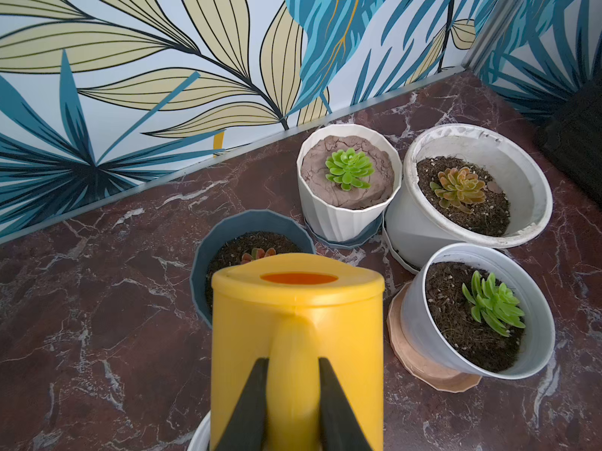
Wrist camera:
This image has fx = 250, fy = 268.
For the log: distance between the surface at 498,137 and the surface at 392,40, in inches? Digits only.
9.4

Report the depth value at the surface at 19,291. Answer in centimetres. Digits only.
36.2

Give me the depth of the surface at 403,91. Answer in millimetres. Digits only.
551

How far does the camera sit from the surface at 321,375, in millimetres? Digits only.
80

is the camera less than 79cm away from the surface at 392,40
Yes.

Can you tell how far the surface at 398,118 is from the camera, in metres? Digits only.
0.517

